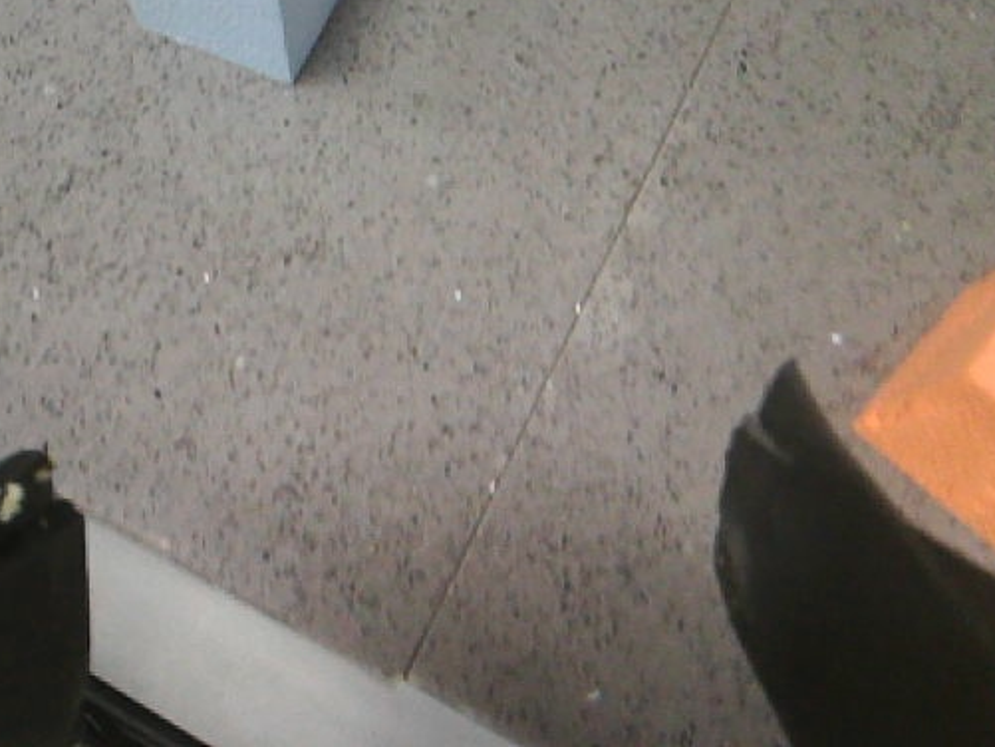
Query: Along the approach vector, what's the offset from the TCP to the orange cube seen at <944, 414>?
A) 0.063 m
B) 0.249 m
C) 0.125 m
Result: C
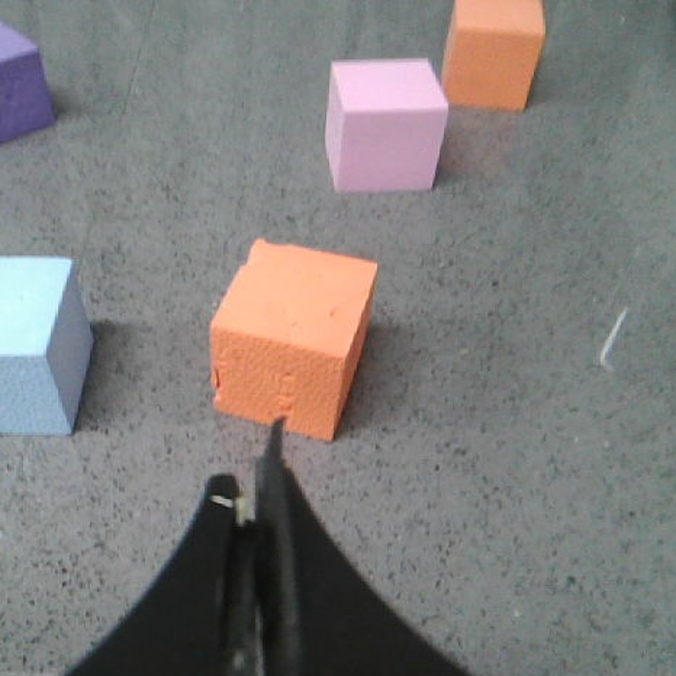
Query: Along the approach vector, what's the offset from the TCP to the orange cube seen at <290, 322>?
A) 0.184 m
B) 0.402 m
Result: A
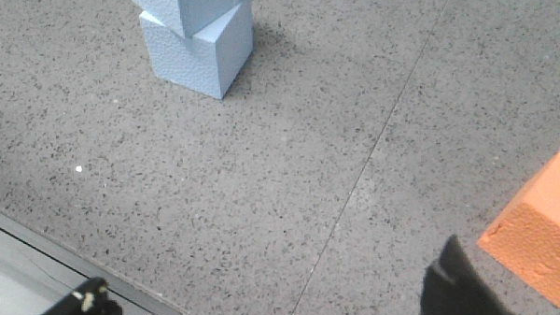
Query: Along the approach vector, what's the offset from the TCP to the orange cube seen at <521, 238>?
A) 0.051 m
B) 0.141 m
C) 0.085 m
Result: B
